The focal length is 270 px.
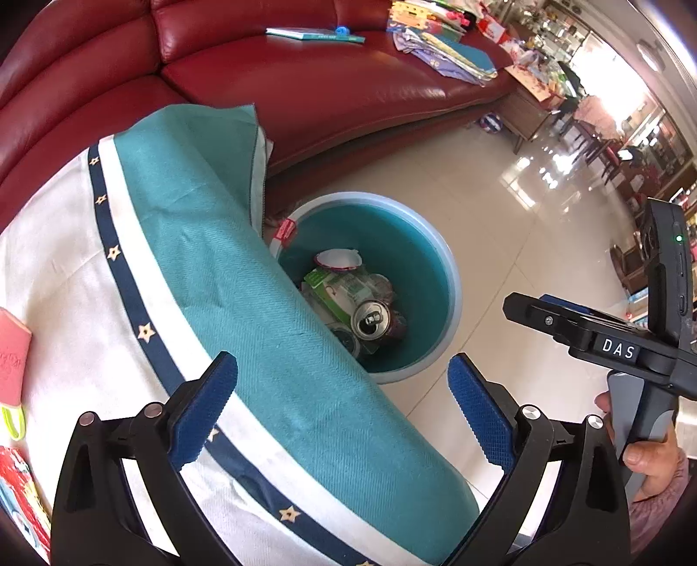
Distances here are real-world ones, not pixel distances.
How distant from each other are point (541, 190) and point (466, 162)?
27.19 inches

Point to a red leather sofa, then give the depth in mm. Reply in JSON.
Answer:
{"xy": [305, 87], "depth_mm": 458}

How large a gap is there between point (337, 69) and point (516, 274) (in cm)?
98.1

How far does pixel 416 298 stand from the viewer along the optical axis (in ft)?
1.323

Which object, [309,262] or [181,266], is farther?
[309,262]

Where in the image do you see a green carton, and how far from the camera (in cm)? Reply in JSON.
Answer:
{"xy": [331, 288], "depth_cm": 42.0}

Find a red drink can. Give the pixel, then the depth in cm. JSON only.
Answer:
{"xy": [375, 320], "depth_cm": 33.8}

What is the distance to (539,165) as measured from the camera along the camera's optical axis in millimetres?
1471

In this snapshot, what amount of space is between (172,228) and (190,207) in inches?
1.06

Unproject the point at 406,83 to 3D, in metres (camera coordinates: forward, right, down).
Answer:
(0.584, 0.187, -0.564)

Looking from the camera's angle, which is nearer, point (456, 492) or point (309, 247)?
point (456, 492)

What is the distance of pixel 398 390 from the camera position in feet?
2.206

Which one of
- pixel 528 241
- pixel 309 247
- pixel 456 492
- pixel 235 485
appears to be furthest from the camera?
pixel 528 241

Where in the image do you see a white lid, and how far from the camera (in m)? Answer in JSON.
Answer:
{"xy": [338, 259], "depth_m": 0.418}

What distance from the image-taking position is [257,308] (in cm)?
19.7

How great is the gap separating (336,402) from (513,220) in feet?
4.214

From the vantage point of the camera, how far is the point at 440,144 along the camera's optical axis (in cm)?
115.0

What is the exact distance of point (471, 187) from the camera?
107.6 cm

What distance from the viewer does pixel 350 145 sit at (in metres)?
0.598

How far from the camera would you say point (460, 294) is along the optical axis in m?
0.306

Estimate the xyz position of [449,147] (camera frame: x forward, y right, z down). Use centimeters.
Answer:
(116.5, 56.1, -69.7)
